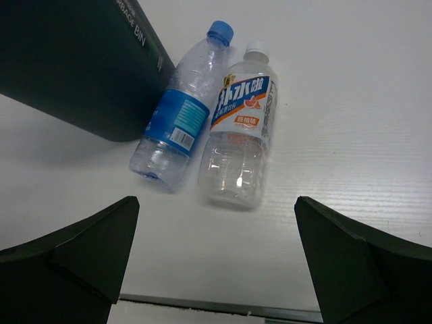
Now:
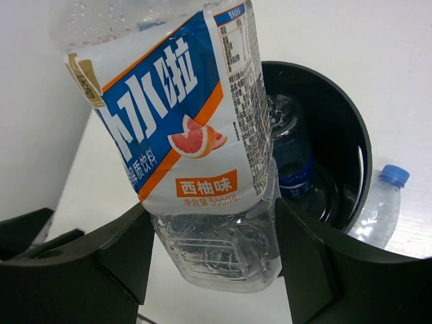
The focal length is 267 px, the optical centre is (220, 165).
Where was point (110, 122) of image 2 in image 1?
moved
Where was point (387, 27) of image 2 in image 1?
out of view
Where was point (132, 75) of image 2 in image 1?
moved
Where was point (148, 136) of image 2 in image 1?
moved
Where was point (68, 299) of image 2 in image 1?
on the gripper
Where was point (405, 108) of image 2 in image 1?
out of view
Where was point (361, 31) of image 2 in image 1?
out of view
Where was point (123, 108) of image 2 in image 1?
moved
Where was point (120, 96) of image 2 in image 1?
moved
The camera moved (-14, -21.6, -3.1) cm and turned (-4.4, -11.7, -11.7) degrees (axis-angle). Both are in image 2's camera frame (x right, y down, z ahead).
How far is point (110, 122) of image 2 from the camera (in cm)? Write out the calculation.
In image 1: it moved, so can't triangulate
Estimated depth ~ 9.0 cm
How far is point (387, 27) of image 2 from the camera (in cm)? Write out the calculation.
In image 1: out of view, so can't triangulate
Estimated depth ~ 45.9 cm
